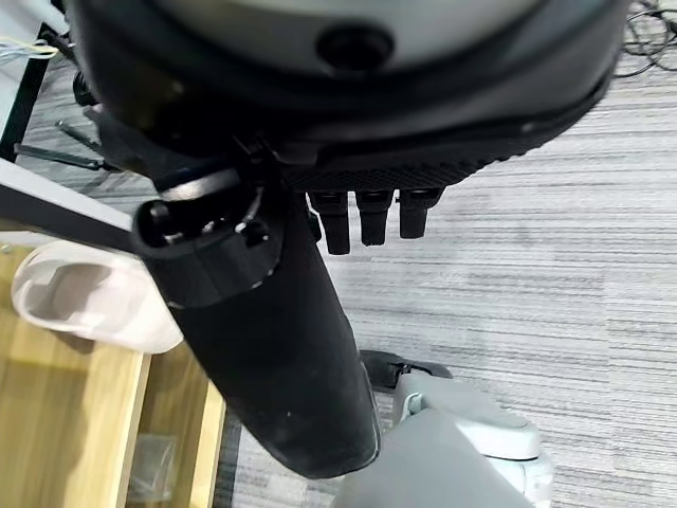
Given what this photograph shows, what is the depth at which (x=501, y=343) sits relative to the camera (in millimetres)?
547

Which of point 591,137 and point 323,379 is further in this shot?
point 591,137

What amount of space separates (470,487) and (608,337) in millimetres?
525

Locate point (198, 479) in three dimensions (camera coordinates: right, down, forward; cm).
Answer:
(-20.9, 32.5, 48.3)

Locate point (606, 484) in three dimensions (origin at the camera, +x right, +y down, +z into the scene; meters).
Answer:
(0.407, 0.332, 0.478)

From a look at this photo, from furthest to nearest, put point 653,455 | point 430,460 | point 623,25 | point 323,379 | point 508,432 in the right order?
point 653,455
point 508,432
point 430,460
point 323,379
point 623,25

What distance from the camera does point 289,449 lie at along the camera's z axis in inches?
3.36

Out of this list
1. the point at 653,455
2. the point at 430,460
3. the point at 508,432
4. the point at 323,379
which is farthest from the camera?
the point at 653,455

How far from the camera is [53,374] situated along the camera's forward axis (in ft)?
1.200

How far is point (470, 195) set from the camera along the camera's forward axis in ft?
2.008

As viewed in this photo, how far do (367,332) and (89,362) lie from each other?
1.345ft

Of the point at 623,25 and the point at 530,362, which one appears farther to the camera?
the point at 530,362

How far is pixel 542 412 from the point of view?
514 mm

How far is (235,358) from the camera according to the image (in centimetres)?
6.6

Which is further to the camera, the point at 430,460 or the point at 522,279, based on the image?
the point at 522,279

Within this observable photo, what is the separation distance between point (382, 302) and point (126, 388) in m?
0.409

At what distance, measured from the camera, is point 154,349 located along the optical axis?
318 mm

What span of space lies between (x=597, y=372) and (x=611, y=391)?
0.033 m

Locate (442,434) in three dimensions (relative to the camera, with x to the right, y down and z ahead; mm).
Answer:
(70, 113, 212)

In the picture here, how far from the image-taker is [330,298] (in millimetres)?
77

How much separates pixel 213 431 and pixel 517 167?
698mm

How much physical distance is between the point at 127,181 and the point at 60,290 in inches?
21.85

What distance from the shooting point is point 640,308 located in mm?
512
